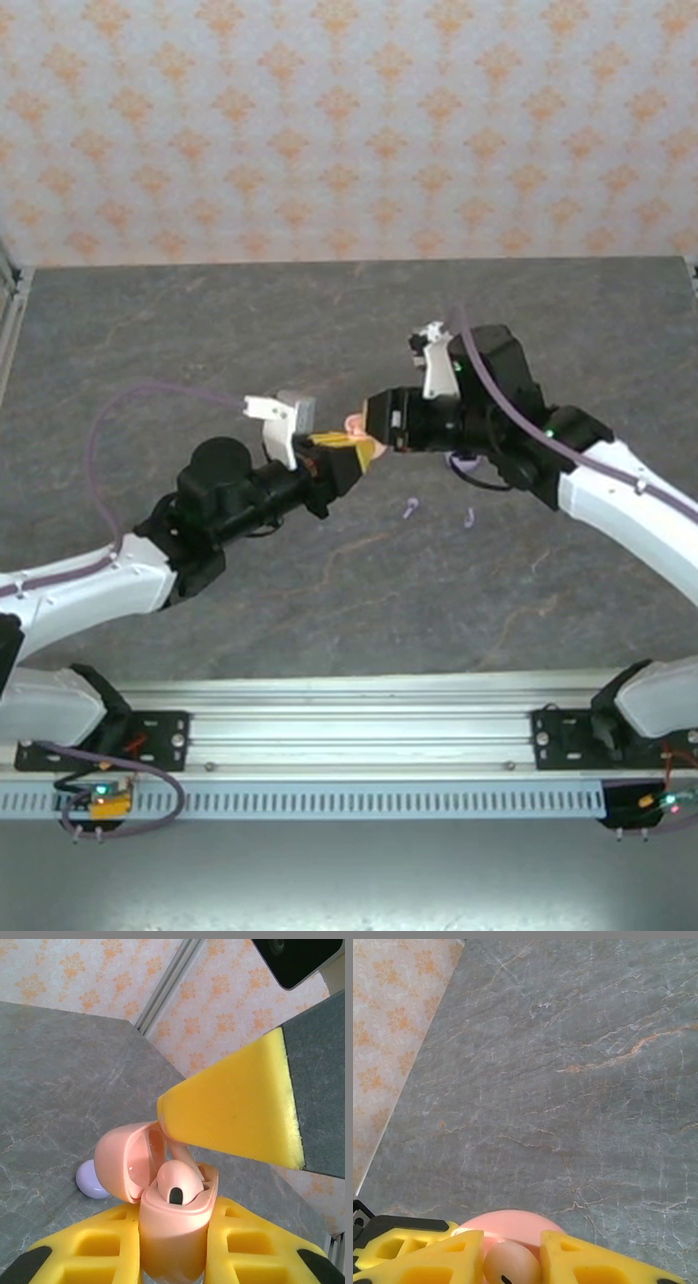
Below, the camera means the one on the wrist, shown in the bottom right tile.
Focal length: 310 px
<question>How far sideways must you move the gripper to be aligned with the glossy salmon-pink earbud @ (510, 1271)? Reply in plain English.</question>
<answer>The side-to-side move that centers the gripper on the glossy salmon-pink earbud @ (510, 1271) is 0.1 cm left.</answer>
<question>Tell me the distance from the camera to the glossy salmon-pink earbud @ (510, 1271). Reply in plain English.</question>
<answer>Seen from the camera, the glossy salmon-pink earbud @ (510, 1271) lies at a depth of 8.4 cm.</answer>
